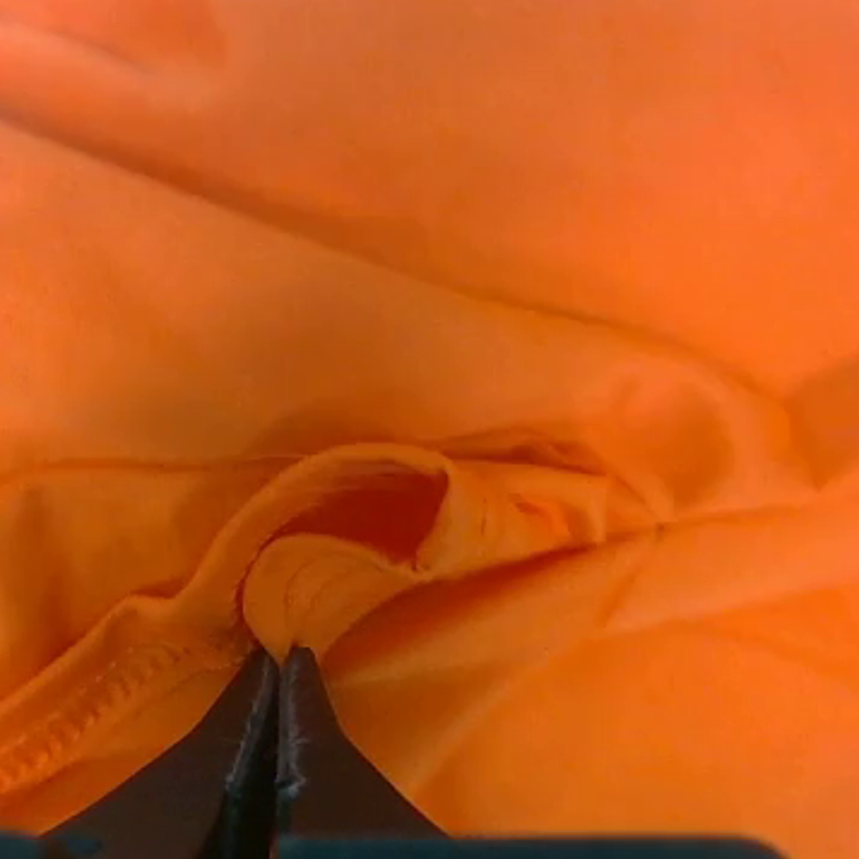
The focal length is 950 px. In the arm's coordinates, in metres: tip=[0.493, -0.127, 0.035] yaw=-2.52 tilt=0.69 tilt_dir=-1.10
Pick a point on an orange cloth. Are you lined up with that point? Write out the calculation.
Orange cloth: pixel (571, 352)
Spot straight below the gripper: (275, 649)
Gap right in the image ≈ 0.049 m
Gap up in the image ≈ 0.048 m
Image right, in the arm's axes = (cos(yaw), sin(yaw)) = (cos(-2.52), sin(-2.52)) = (-0.813, -0.582)
Image up, in the arm's axes = (-sin(yaw), cos(yaw)) = (0.582, -0.813)
Move = gap right · image right + gap up · image up = 0.049 · (-0.813, -0.582) + 0.048 · (0.582, -0.813) = (-0.012, -0.068) m
Goal = tip + move = (0.493, -0.127) + (-0.012, -0.068) = (0.481, -0.195) m
Distance to move = √((-0.012)² + (-0.068)²) = 0.069 m
Lined up (within 0.02 m)? 0.069 ≥ 0.02, so no
